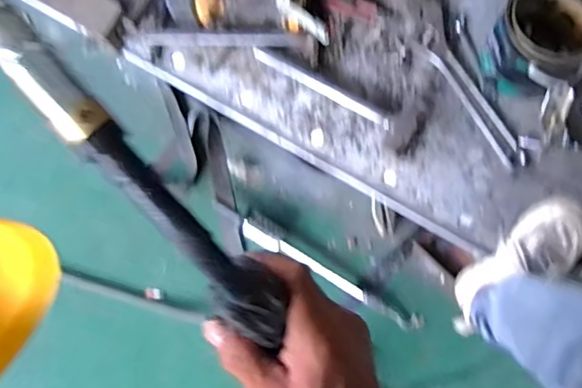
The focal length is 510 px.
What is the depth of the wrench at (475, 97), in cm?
90.4
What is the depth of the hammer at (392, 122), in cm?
89.8
